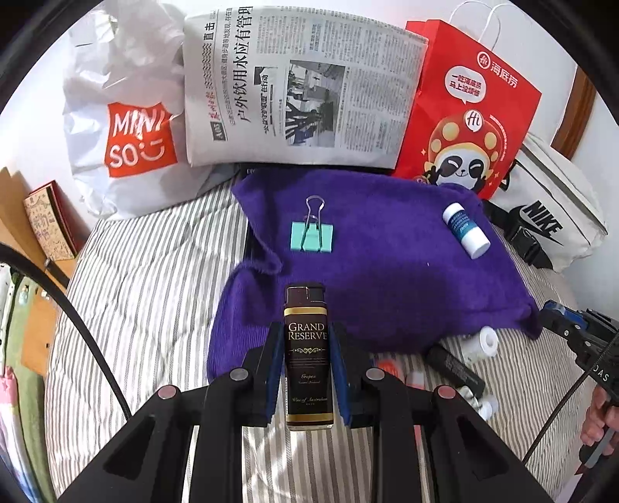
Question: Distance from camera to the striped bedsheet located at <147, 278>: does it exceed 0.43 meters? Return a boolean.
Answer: False

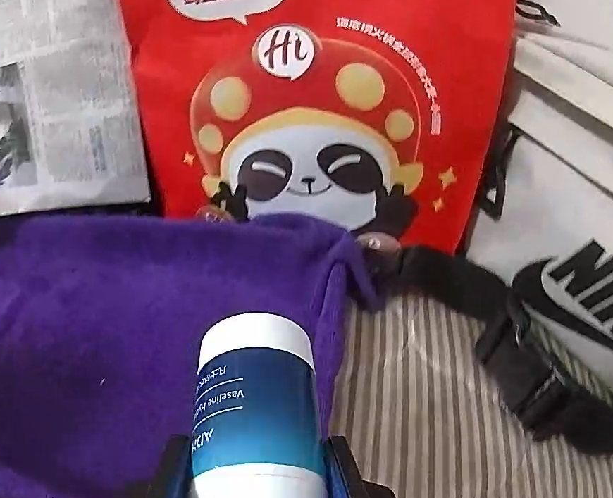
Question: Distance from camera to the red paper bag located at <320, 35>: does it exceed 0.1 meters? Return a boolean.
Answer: True

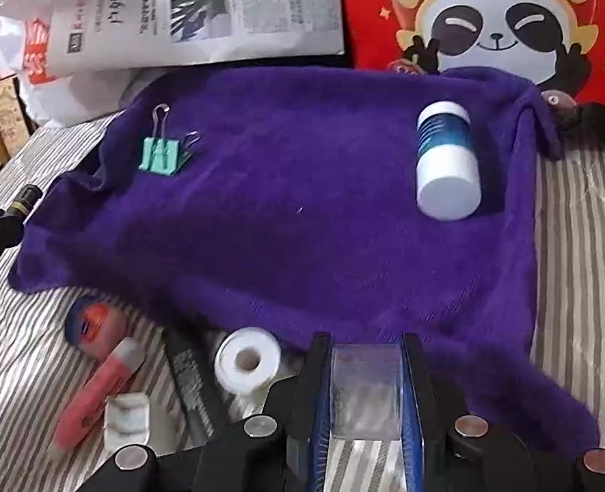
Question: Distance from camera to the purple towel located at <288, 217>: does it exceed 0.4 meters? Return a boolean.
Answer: False

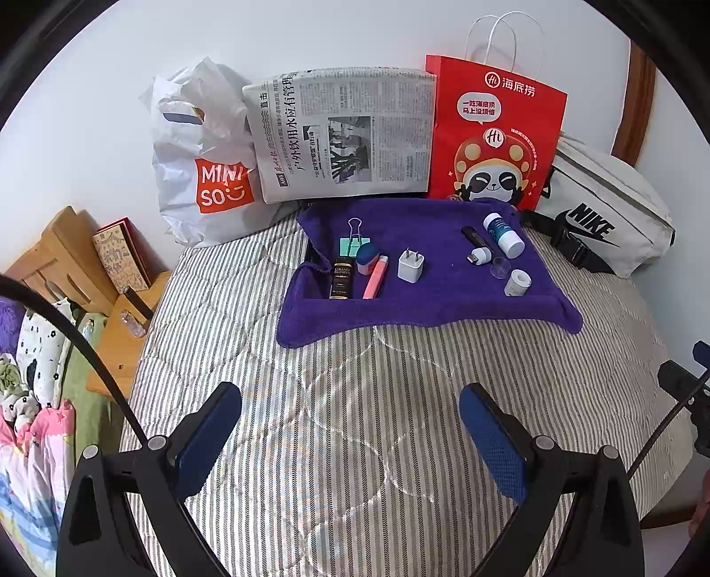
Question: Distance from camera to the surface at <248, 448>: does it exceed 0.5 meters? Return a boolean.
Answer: False

